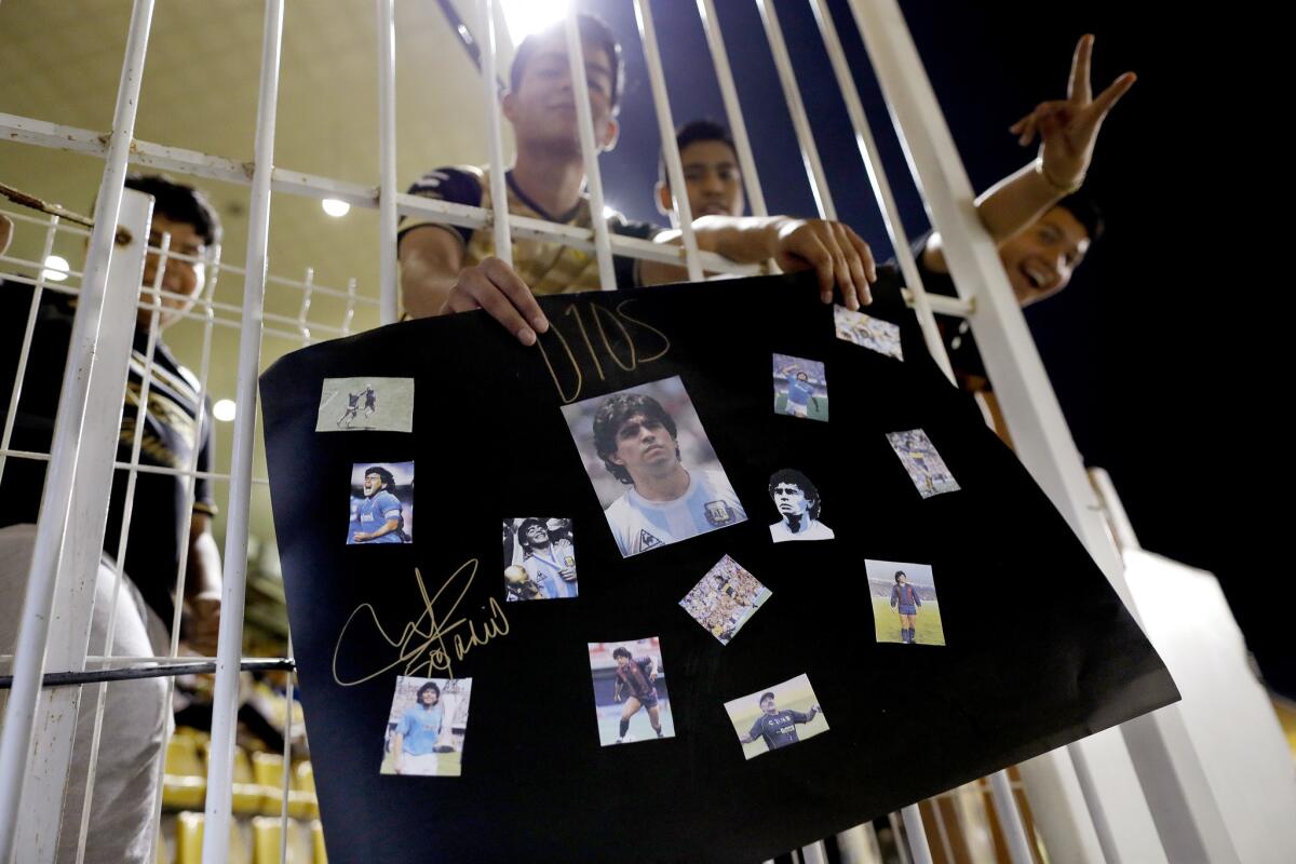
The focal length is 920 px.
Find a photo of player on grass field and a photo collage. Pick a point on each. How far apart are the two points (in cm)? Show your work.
Photo of player on grass field: at (777, 716), depth ≈ 76.5 cm
Photo collage: at (643, 514), depth ≈ 82.6 cm
Offset in the image plane ≈ 19.8 cm
Depth offset = 82.6 - 76.5 = 6.1 cm
Total distance = sqrt(offset in the image plane^2 + depth offset^2) = sqrt(19.8^2 + 6.1^2) = 20.7 cm
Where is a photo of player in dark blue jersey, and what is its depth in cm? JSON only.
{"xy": [630, 692], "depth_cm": 73.7}
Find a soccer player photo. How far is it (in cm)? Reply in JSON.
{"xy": [652, 466], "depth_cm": 85.7}
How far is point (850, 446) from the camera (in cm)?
95.5
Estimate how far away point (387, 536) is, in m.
0.744
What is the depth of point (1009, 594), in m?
0.908
